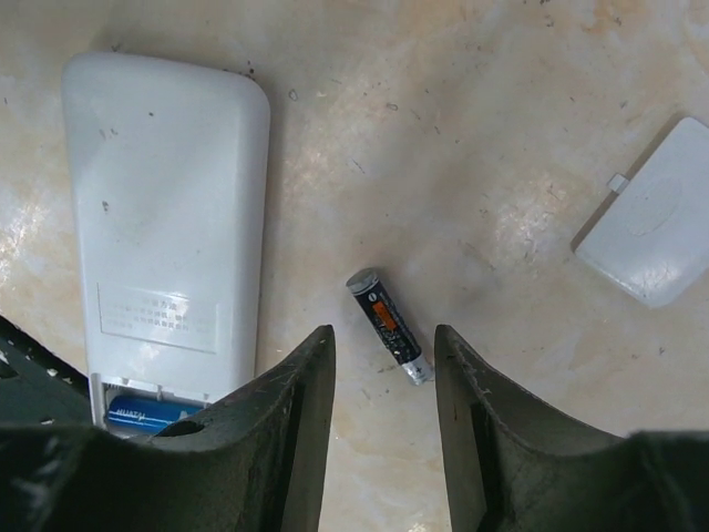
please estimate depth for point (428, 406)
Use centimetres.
17.1 centimetres
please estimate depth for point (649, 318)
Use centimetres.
14.7 centimetres
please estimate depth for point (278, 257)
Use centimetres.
15.9 centimetres
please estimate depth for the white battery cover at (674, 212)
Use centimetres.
12.9 centimetres
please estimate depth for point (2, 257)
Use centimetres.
17.6 centimetres
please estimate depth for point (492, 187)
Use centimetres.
14.0 centimetres
